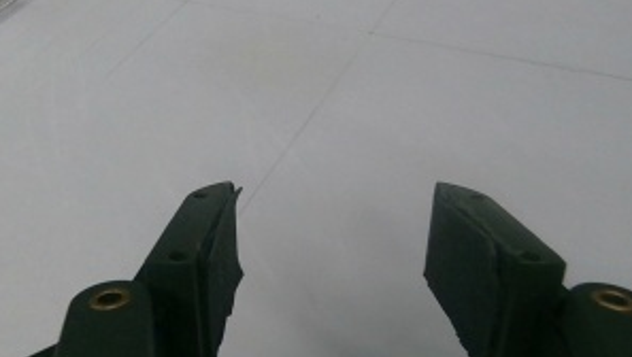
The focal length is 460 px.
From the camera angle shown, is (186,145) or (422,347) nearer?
(422,347)

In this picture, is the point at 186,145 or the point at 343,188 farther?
the point at 186,145

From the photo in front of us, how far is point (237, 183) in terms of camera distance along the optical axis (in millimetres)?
184

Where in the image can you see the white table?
[505,90]

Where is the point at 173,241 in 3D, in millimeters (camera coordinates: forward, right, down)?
(78, -25, 11)

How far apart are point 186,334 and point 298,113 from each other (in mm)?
144

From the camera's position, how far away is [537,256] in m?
0.07

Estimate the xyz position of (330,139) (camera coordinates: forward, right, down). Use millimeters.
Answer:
(192, 6, -16)

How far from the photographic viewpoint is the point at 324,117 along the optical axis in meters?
0.20

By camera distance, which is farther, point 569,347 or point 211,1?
point 211,1

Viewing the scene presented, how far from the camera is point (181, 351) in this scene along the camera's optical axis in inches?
2.84

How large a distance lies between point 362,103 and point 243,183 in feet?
0.21

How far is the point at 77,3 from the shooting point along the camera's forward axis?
11.86 inches

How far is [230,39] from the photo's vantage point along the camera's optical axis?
9.77 inches

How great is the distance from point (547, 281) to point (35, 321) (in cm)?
16.3

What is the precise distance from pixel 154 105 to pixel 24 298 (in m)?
0.10

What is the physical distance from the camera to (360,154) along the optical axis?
0.18 metres

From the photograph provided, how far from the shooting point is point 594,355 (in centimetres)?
5.9
